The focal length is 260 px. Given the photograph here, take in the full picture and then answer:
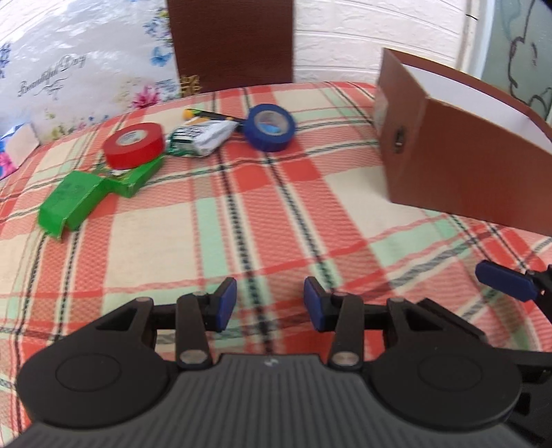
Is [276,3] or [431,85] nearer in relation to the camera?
[431,85]

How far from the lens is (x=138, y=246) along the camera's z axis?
189mm

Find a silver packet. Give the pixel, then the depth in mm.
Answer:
(200, 134), 245 mm

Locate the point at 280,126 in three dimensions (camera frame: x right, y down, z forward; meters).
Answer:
(0.013, -0.106, 0.271)

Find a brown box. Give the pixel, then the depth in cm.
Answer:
[462, 162], 16.2 cm

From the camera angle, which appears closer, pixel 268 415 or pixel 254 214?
pixel 268 415

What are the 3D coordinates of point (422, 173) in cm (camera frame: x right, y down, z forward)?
(12.7, -4.1, 18.5)

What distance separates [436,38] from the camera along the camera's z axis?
15.87 inches

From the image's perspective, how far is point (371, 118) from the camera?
1.060ft

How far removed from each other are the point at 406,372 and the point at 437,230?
18.7 centimetres

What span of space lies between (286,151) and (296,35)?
29.5 cm

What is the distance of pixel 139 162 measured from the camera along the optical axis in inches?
9.12

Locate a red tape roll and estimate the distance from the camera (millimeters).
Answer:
(134,144), 230 millimeters

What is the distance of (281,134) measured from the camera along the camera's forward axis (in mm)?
265

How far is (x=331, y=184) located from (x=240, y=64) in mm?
302

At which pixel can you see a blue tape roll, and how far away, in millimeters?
(270, 127), 269 millimeters

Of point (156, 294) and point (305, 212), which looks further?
point (305, 212)

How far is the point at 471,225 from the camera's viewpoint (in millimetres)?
197

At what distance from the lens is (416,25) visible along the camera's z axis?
14.94 inches

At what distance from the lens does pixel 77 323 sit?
0.139 metres

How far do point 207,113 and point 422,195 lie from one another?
0.267 m
